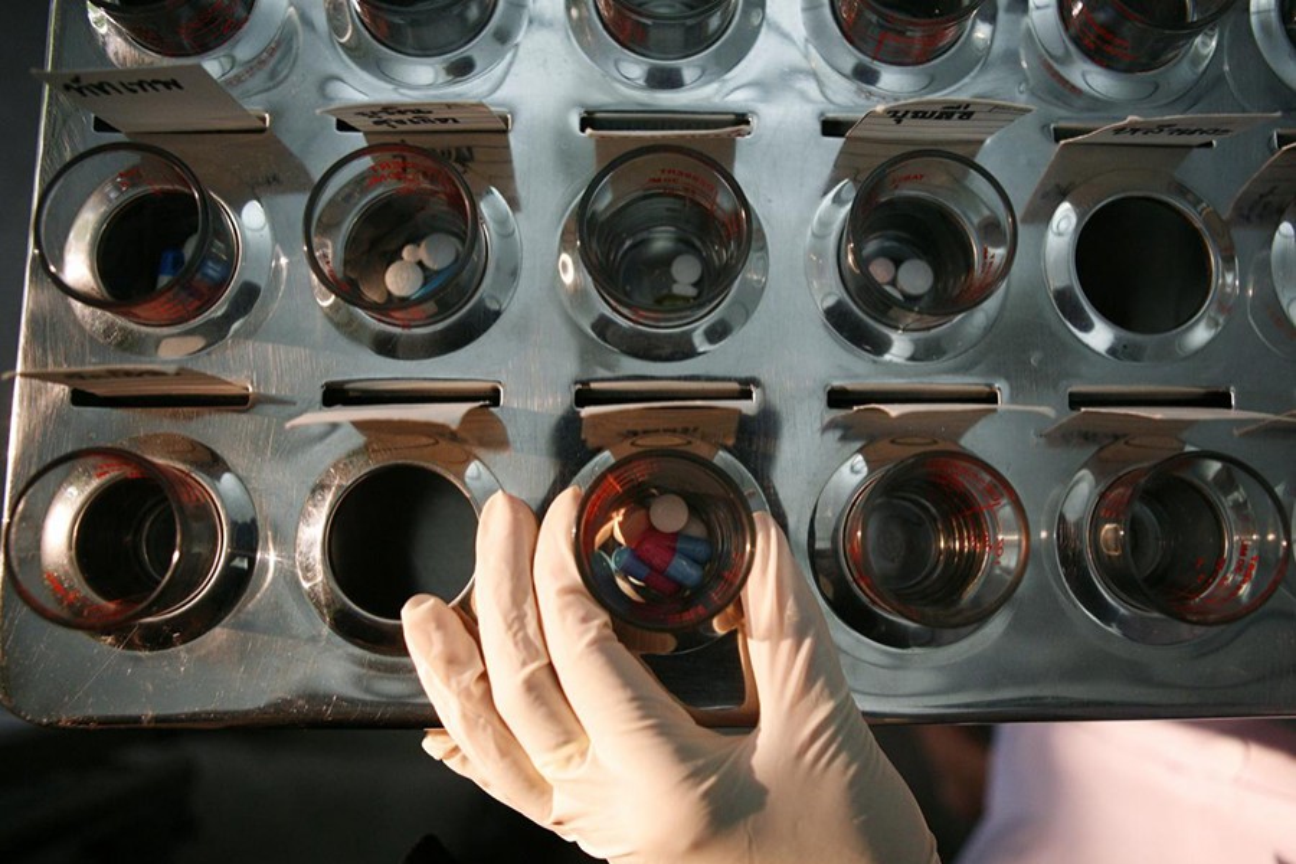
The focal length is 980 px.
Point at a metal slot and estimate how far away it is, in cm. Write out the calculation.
Location: (661, 392)
Edges: (573, 395), (755, 390)
Span in the image = √((755 − 573)² + (395 − 390)²) = 182 px
Physical span ≈ 4.0 cm
Distance = focal length × physical span / span in the image = 980 × 4.0 / 182 = 21.5 cm
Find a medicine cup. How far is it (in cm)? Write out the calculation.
Location: (667, 540)
Edges: (664, 448), (667, 653)
Span in the image = √((667 − 664)² + (653 − 448)²) = 205 px
Physical span ≈ 4.2 cm
Distance = focal length × physical span / span in the image = 980 × 4.2 / 205 = 20.1 cm
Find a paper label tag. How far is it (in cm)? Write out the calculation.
Location: (138, 380)
Edges: (18, 375), (248, 389)
Span in the image = √((248 − 18)² + (389 − 375)²) = 230 px
Physical span ≈ 4.8 cm
Distance = focal length × physical span / span in the image = 980 × 4.8 / 230 = 20.5 cm
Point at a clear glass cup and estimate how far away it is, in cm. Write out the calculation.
Location: (136, 235)
Edges: (43, 189), (229, 284)
Span in the image = √((229 − 43)² + (284 − 189)²) = 209 px
Physical span ≈ 4.6 cm
Distance = focal length × physical span / span in the image = 980 × 4.6 / 209 = 21.6 cm
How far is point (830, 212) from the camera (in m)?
0.22
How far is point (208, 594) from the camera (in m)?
0.21
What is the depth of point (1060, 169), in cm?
22.2
